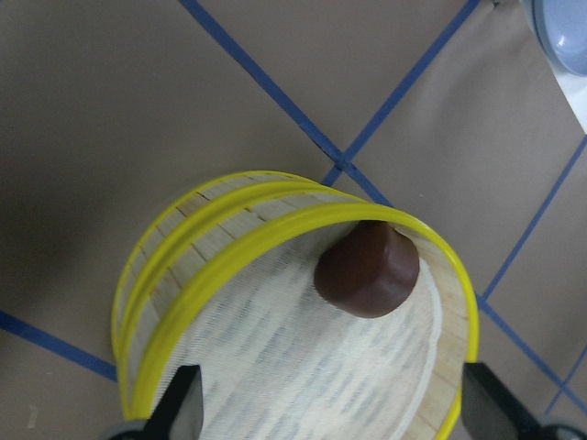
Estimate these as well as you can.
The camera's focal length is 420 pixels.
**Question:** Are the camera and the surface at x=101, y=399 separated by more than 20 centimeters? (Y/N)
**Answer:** Y

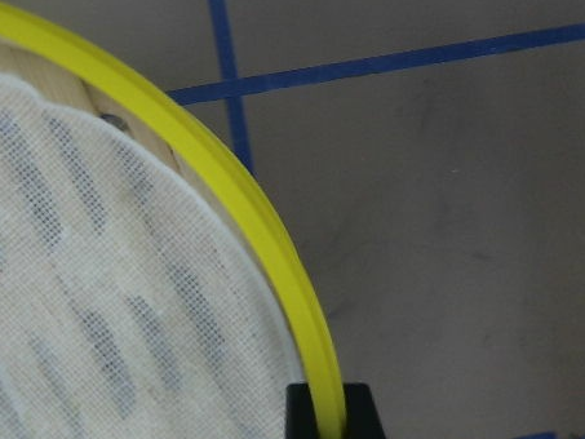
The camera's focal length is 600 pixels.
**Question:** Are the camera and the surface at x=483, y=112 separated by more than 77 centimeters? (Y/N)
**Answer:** N

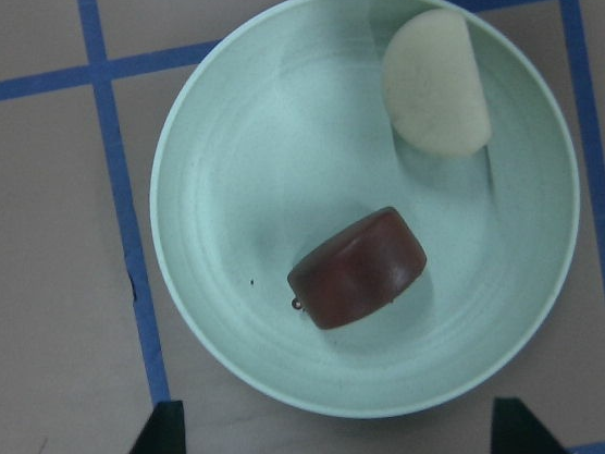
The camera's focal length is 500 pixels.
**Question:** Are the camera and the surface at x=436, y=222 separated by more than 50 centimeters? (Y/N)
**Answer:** N

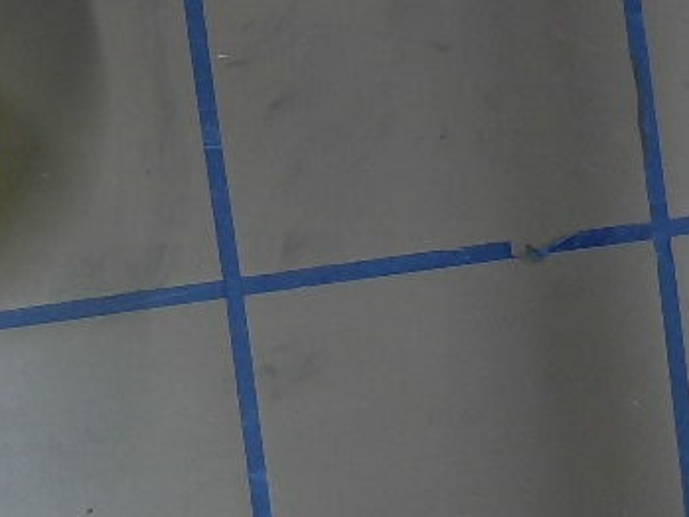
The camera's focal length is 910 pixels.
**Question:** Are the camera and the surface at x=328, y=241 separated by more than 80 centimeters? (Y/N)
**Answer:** N

